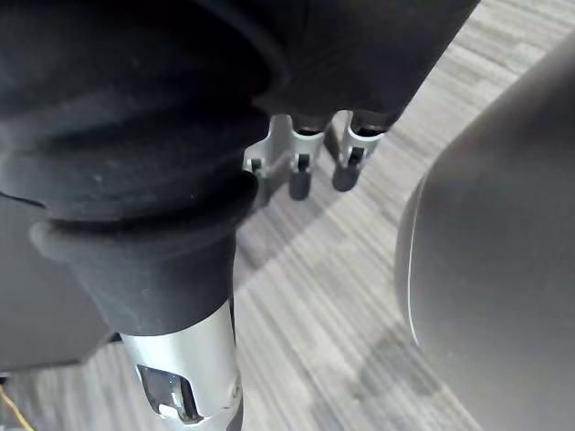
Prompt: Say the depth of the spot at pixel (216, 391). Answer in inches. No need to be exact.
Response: Roughly 3 inches from the viewpoint.

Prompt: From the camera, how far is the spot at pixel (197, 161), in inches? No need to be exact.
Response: Estimated at 2 inches.

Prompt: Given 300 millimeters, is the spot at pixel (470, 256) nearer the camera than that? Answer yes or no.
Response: Yes

